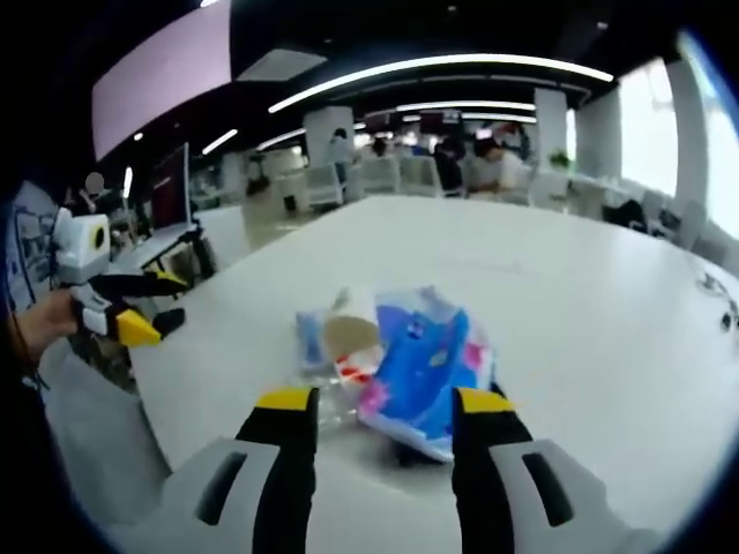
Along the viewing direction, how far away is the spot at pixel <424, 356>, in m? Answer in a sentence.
From the viewpoint of this photo, the spot at pixel <424, 356> is 0.218 m away.
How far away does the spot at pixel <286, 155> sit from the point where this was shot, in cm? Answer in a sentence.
Looking through the camera, the spot at pixel <286, 155> is about 509.7 cm away.
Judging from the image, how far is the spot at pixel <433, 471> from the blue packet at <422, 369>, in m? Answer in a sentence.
The actual distance between the spot at pixel <433, 471> and the blue packet at <422, 369> is close to 0.097 m.
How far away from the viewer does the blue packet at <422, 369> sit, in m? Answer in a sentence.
Looking through the camera, the blue packet at <422, 369> is about 0.205 m away.
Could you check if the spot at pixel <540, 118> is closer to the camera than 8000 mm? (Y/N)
Y
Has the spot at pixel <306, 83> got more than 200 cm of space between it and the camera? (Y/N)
Y
